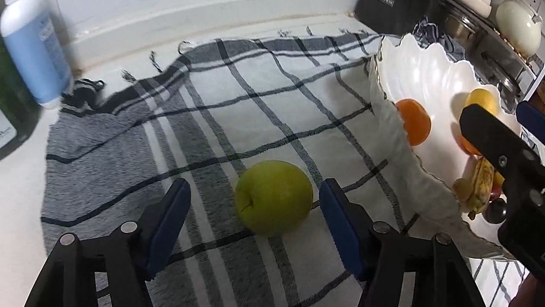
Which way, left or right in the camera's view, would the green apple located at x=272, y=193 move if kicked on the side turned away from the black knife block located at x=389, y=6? Right
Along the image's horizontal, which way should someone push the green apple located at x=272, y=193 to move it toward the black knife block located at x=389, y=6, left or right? Right
